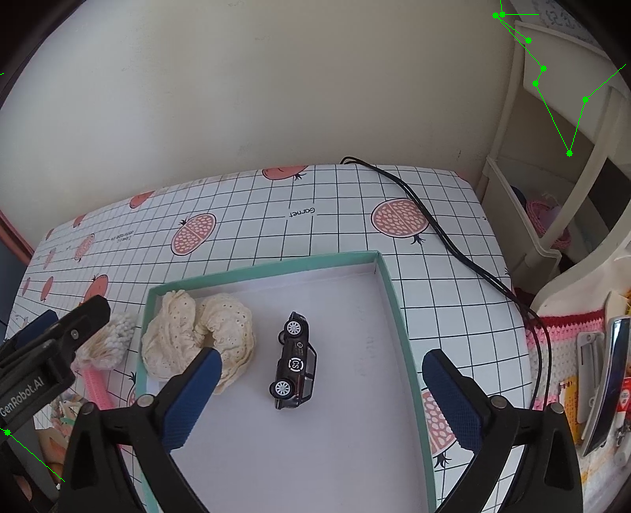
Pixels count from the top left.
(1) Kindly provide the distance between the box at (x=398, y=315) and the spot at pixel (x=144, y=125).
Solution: 51.7 cm.
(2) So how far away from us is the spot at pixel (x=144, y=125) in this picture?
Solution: 29.9 cm.
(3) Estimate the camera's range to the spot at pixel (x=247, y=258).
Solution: 24.8 cm.
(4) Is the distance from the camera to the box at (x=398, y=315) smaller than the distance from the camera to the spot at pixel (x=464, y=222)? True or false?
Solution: True.
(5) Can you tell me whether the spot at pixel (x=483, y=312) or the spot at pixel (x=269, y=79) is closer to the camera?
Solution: The spot at pixel (x=483, y=312).
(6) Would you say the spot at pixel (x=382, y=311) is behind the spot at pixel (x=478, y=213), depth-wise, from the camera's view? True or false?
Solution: False.
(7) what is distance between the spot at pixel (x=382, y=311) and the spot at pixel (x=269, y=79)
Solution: 35.5 cm.
